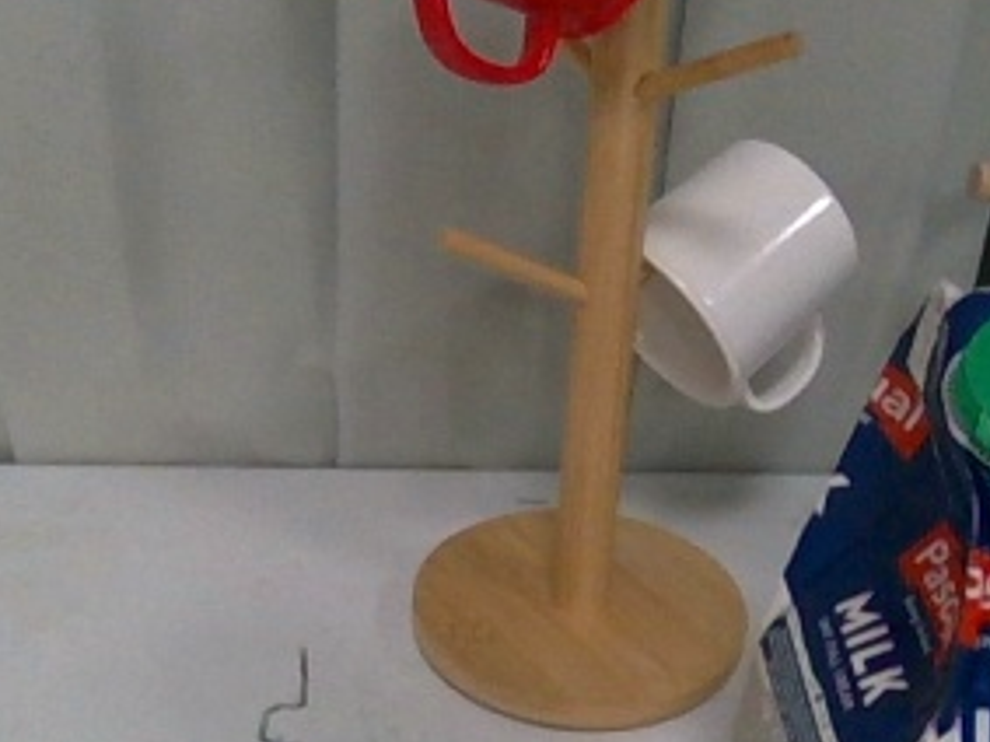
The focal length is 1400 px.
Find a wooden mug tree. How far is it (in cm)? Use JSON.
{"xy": [578, 617], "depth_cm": 51.7}
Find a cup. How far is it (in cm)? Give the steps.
Position in the image: (750, 243)
Opposite edges: (695, 396), (784, 152)
Span in the image = sqrt((784 - 695)**2 + (396 - 152)**2) = 260 px
Real span ~ 8.9 cm
Depth = focal length * real span / span in the image = 1400 * 8.9 / 260 = 47.9 cm
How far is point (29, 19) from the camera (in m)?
0.48
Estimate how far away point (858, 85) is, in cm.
50.1
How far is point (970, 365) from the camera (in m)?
0.28
